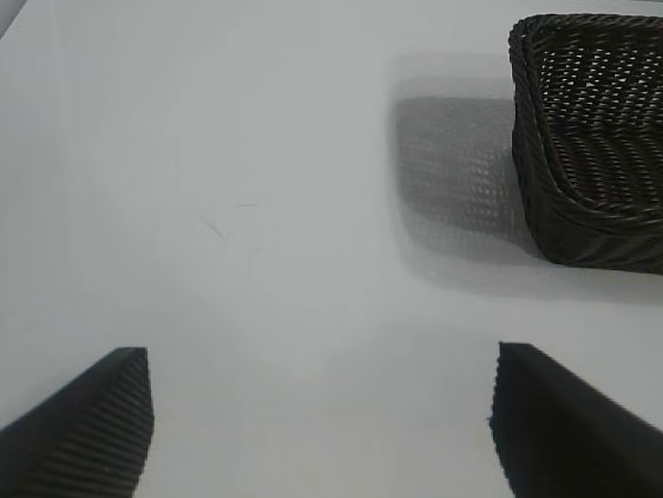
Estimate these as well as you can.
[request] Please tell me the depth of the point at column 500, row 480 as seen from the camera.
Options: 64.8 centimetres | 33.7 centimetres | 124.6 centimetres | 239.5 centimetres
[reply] 33.7 centimetres
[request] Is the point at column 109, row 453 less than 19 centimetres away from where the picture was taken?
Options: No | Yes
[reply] Yes
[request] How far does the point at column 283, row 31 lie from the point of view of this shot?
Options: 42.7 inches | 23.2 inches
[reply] 23.2 inches
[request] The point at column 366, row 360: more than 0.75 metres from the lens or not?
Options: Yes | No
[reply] No
